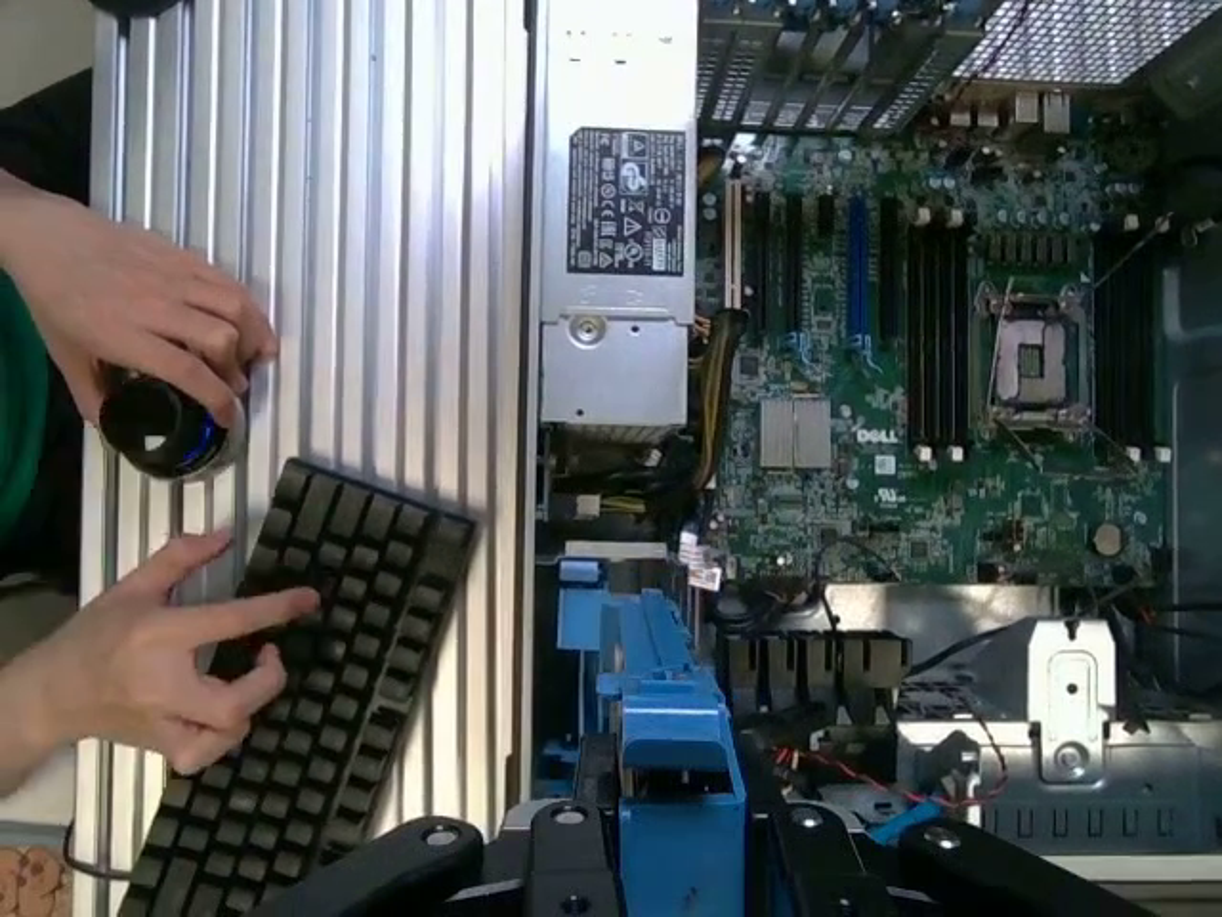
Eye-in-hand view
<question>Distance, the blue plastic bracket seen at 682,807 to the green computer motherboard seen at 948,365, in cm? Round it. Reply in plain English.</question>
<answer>That's roughly 44cm.</answer>
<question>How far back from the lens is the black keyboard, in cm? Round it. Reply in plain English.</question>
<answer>Depth: 44cm.</answer>
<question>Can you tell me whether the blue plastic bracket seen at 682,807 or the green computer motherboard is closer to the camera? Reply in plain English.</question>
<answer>The closer one is the blue plastic bracket.</answer>
